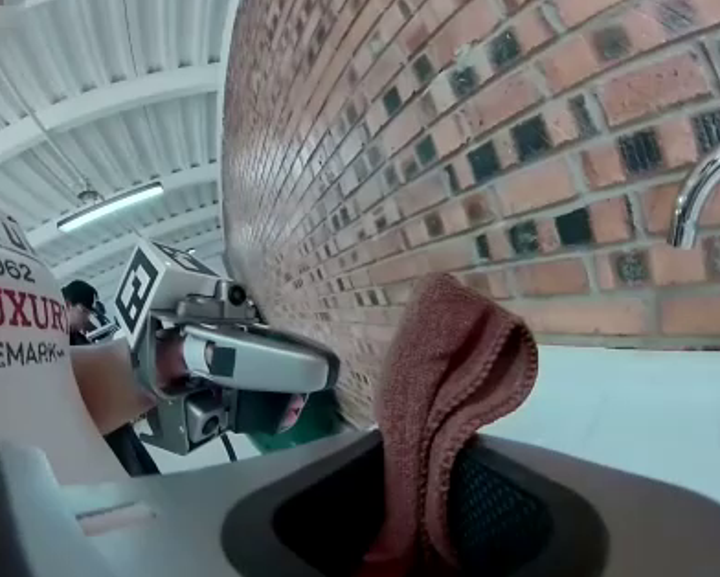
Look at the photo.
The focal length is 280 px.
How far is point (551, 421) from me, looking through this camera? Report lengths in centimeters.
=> 27.6 centimeters.
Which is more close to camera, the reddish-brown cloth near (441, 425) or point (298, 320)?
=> The reddish-brown cloth near (441, 425).
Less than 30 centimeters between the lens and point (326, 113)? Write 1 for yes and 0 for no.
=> 0
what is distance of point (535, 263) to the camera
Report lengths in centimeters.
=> 33.1 centimeters.
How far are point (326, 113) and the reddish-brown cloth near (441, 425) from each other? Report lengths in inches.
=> 30.1 inches.
